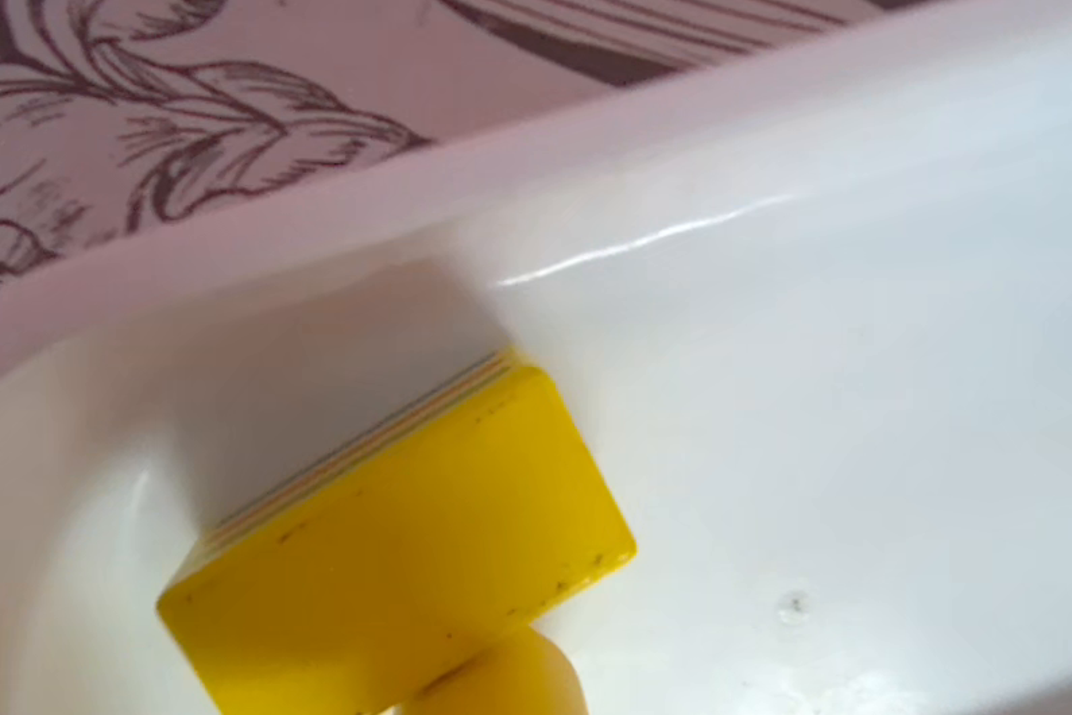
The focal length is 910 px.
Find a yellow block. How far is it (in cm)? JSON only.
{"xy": [457, 518], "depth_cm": 11.8}
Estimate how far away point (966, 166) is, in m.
0.147
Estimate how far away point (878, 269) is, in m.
0.149
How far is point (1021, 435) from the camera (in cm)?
15.9
